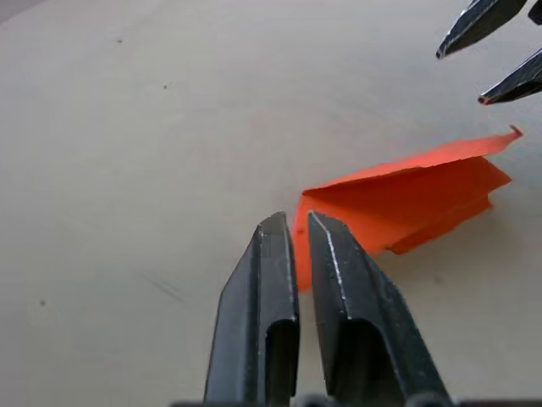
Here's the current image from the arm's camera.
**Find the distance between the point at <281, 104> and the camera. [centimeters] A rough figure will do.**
Estimated at 20 cm.

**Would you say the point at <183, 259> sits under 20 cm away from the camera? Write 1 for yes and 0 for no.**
1

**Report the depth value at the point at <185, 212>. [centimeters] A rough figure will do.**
The point at <185, 212> sits about 14 cm away.

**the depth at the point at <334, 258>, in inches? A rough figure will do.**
The camera is 3 in from the point at <334, 258>.

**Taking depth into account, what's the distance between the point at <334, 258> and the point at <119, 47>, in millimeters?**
roughly 195 mm

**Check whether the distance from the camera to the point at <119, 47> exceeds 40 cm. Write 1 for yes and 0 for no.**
0

